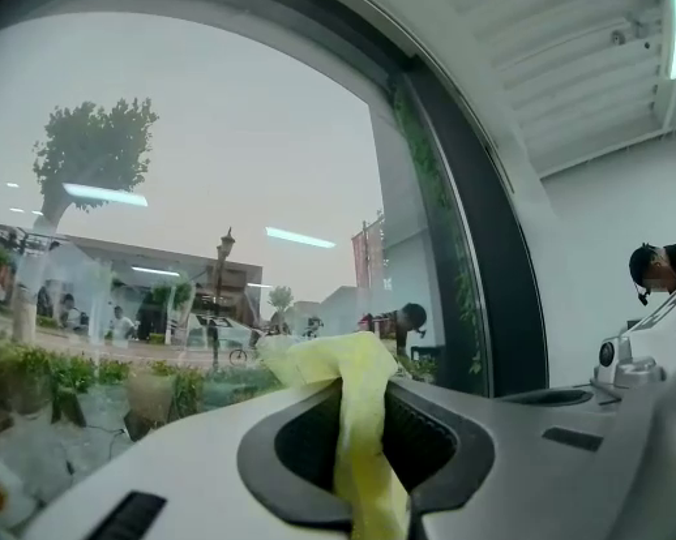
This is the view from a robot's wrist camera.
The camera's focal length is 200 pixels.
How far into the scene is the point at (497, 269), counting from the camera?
approx. 36.6 centimeters

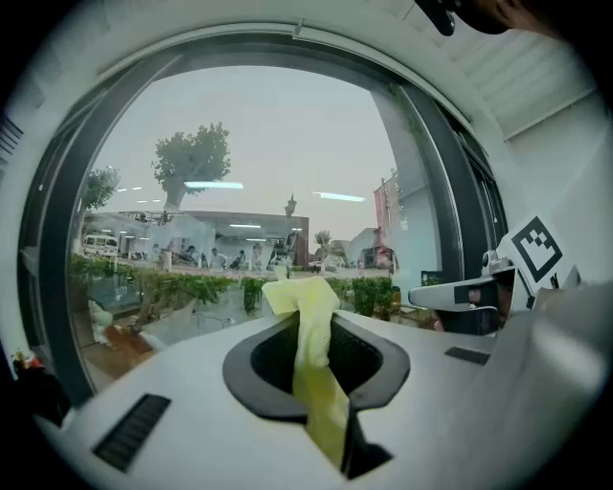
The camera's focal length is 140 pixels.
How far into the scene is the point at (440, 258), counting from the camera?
approx. 55.2 centimeters

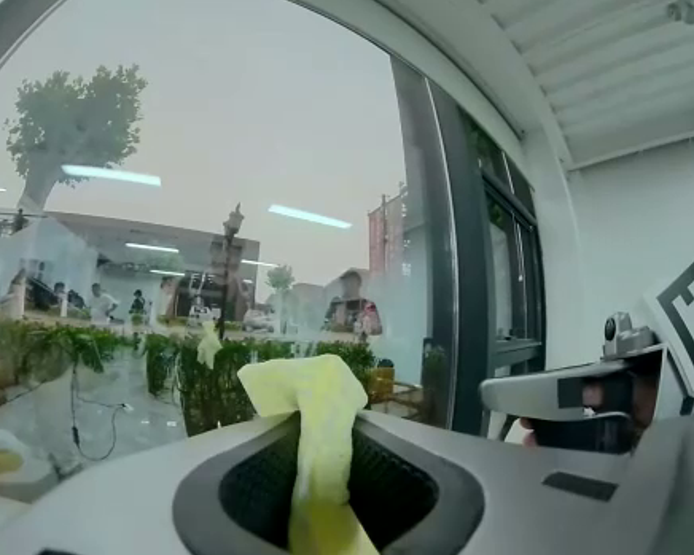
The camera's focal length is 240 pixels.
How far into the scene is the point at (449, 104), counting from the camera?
approx. 100.0 centimeters

